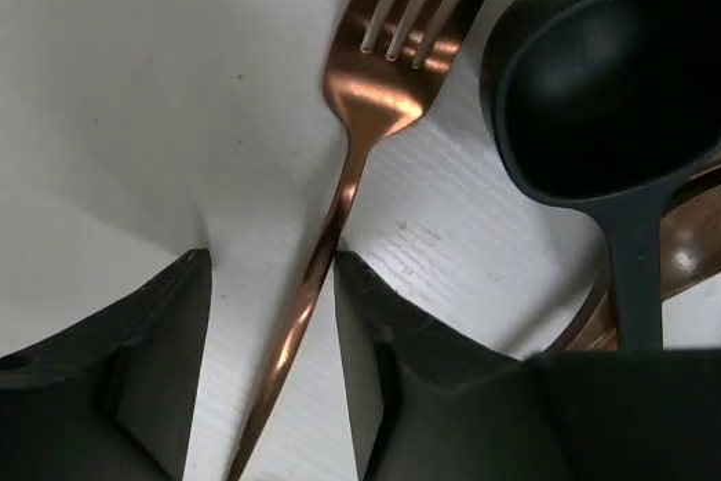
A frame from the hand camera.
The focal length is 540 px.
Query: If a tracker's offset is estimated x minus true x (rightward positive), and it put the estimate on the fork @ (385, 75) when the truth was the black spoon @ (605, 84), is the offset positive or negative?
Result: negative
Query: Hauling the fork @ (385, 75) over to the black spoon @ (605, 84), which side of the fork @ (385, 75) is the trailing side, left or right?
Result: left
